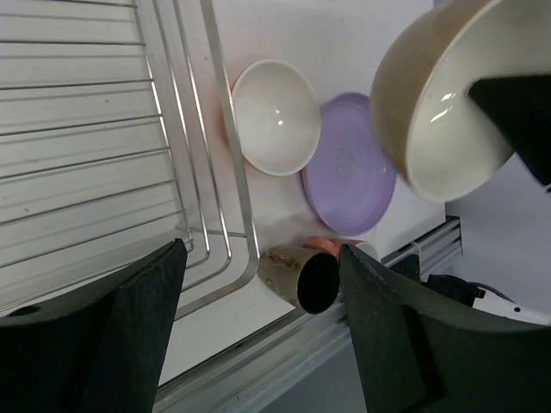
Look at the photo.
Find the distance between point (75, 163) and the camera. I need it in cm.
That's 28 cm.
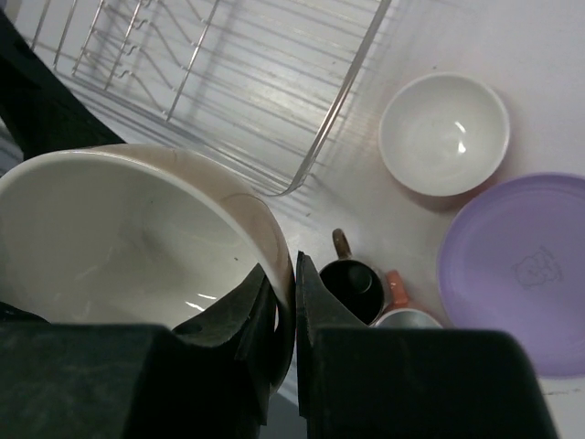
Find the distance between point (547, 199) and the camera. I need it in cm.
That's 36 cm.
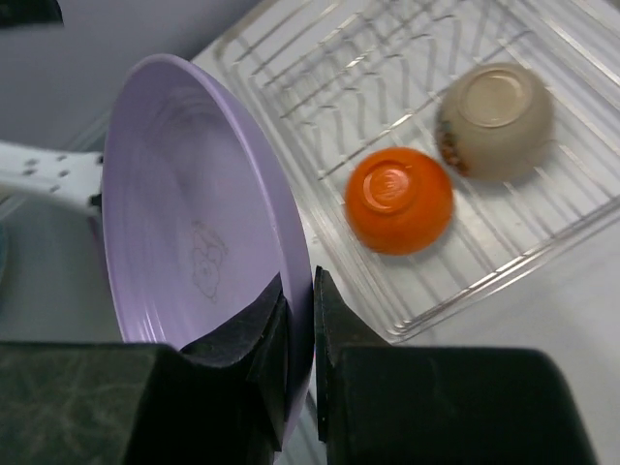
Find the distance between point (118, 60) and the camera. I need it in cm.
That's 61 cm.
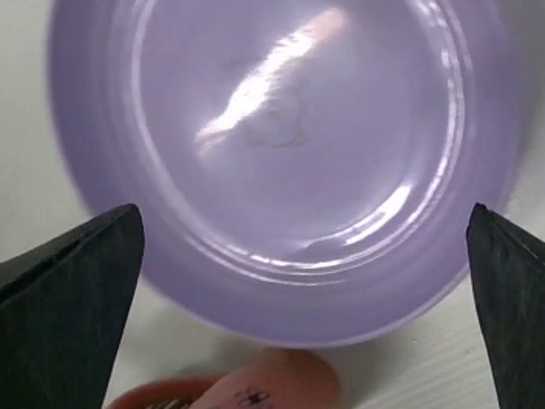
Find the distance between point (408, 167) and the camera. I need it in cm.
That's 24 cm.
